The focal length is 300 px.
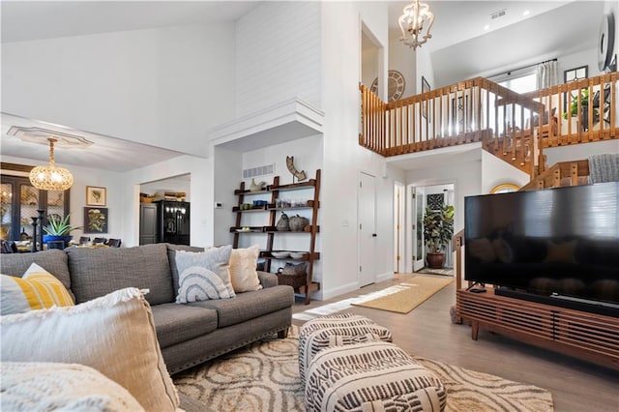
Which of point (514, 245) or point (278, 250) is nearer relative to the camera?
point (514, 245)

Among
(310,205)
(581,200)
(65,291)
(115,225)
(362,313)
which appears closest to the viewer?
(65,291)

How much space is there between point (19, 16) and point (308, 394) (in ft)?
14.1

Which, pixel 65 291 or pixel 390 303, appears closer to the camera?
pixel 65 291

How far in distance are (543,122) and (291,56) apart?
13.9 feet

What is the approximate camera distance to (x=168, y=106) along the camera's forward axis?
4.86m

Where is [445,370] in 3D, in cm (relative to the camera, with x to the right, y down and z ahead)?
(101, 123, 225)

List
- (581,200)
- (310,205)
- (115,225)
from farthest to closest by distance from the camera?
(115,225)
(310,205)
(581,200)

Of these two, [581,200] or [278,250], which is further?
[278,250]

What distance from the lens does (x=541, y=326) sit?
245cm

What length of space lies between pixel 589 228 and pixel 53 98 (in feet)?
18.4

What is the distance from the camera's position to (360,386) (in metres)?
1.39

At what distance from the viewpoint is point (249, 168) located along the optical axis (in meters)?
5.73

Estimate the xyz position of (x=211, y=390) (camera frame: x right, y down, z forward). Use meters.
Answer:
(-0.65, 1.22, 1.99)

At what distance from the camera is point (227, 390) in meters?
1.99

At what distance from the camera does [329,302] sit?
4.36 meters

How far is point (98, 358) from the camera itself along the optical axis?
26.7 inches

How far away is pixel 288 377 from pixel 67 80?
14.1 feet

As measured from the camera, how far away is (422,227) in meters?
7.89

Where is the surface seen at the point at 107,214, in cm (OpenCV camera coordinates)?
(-490, 20, 734)

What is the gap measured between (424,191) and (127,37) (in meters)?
7.43

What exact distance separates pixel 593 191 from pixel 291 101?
10.9 feet

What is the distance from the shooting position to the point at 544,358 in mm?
2506
